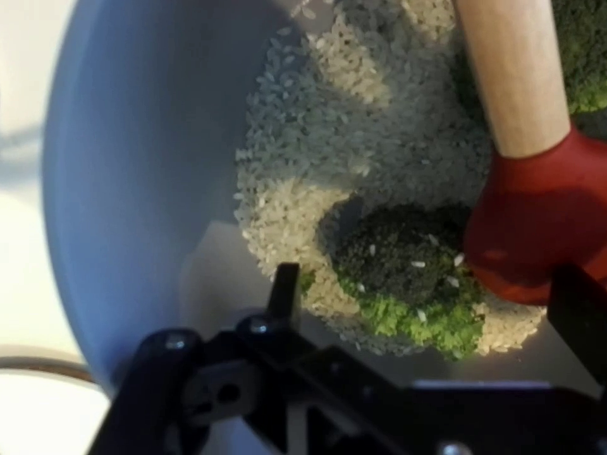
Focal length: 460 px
Between the spatula seen at <561, 221> and the broccoli floret seen at <411, 271>, which is nearer the lens? Answer in a sentence.
Answer: The spatula is nearer.
Between the point at <465, 94> and the point at <125, 267>, which is nearer the lens? Answer in a sentence.
Answer: The point at <125, 267> is nearer.
Between the point at <531, 151> and the point at <232, 283>, which is nearer the lens? Answer in a sentence.
Answer: The point at <531, 151> is nearer.
the depth at the point at <344, 281>? Tell me briefly.
Answer: Estimated at 18.5 cm.
In this picture, how far from the camera is the point at <514, 332>? Answer in a sentence.
Answer: It's 20.7 cm away.
What's the distance between the spatula seen at <561, 221> and the point at <514, 332>? Answer in a sentence.
Answer: I get 9.2 cm.
Estimate the camera's range to the point at <255, 232>. Answer in a sentence.
Answer: The camera is 19.6 cm from the point at <255, 232>.
How far do you reckon the broccoli floret seen at <411, 271> is from the point at <255, 232>? Tell me briefly.
Answer: 6.7 cm
